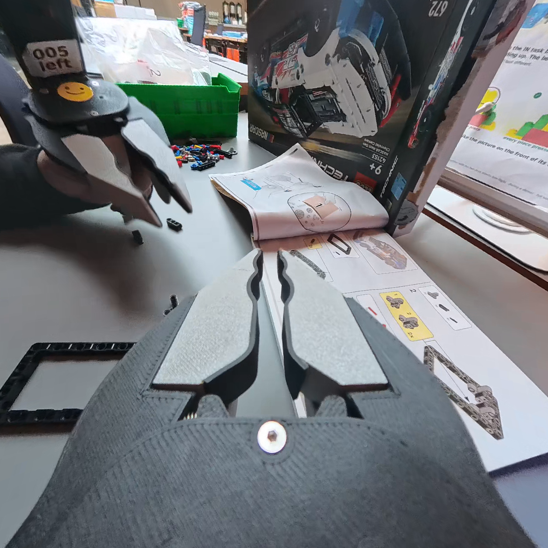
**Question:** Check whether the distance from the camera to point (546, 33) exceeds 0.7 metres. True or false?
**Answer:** false

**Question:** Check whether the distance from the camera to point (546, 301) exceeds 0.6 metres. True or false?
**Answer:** false

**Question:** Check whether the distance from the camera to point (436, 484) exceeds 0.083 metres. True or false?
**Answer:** false

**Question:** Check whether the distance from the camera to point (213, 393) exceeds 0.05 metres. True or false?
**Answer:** true

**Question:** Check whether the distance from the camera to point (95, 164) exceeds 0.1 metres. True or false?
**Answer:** true

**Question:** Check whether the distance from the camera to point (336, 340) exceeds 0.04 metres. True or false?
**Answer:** true

